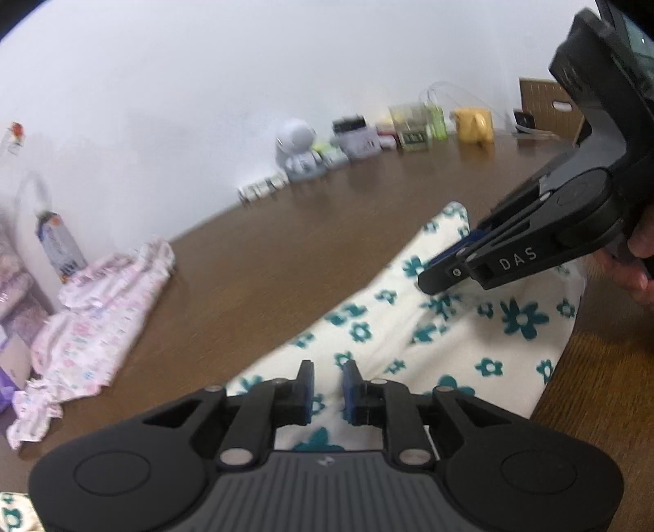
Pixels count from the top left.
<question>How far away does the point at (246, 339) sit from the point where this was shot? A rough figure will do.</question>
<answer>23 cm</answer>
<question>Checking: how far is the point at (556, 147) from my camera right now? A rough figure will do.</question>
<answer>46 cm</answer>
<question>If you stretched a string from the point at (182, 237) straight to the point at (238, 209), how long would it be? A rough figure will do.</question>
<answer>12 cm</answer>
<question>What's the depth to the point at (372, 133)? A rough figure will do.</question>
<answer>65 cm</answer>
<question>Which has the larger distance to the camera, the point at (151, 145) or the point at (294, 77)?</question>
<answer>the point at (294, 77)</answer>
